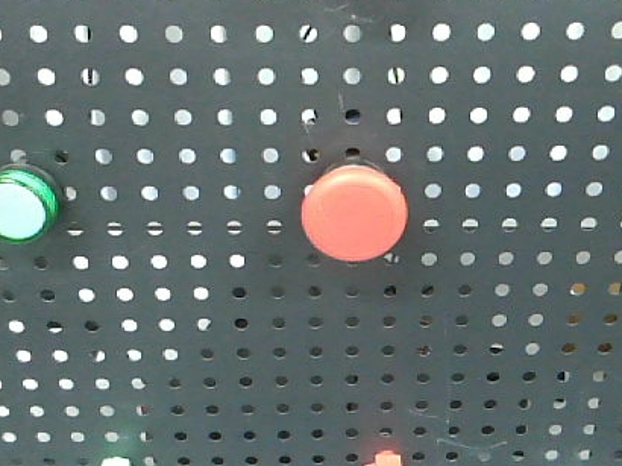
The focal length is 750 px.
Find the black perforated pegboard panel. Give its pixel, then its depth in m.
(193, 225), 0.298 m
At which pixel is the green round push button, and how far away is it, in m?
(15, 204), 0.280 m
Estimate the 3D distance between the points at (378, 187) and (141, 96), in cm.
9.3
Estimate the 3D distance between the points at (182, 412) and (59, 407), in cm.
5.6
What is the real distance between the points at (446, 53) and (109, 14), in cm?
12.0
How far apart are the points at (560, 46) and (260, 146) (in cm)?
11.6
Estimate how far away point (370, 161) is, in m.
0.287
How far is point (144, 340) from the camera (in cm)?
32.2
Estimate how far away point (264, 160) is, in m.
0.287
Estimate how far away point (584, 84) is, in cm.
27.5
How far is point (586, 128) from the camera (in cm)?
28.2
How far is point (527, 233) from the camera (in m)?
0.301
